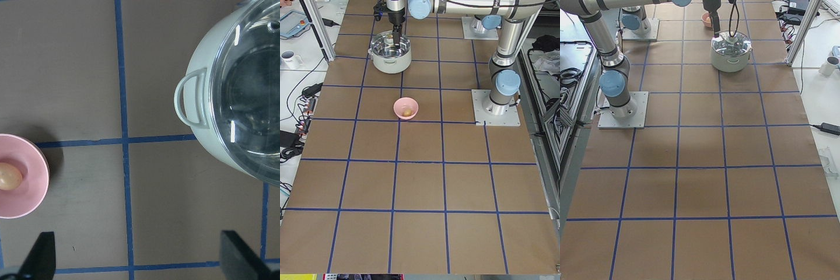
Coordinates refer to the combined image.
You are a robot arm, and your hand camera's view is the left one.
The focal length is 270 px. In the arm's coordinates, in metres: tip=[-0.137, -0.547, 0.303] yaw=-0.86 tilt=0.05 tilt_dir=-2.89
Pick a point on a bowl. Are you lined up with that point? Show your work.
Bowl: pixel (31, 196)
Going straight down, the gripper lands at: (126, 147)
Gap right in the picture ≈ -0.158 m
Gap up in the picture ≈ -0.076 m
Picture right, in the arm's axes = (cos(yaw), sin(yaw)) = (cos(-0.86), sin(-0.86)) = (0.652, -0.758)
Picture up, in the arm's axes = (-sin(yaw), cos(yaw)) = (0.758, 0.652)
Move = gap right × picture right + gap up × picture up = -0.158 × (0.652, -0.758) + (-0.076) × (0.758, 0.652) = (-0.161, 0.070) m
Goal = tip + move = (-0.137, -0.547) + (-0.161, 0.070) = (-0.298, -0.477) m
Length of the move = √((-0.161)² + 0.070²) = 0.176 m
Lined up (within 0.02 m)? 0.176 ≥ 0.02, so no
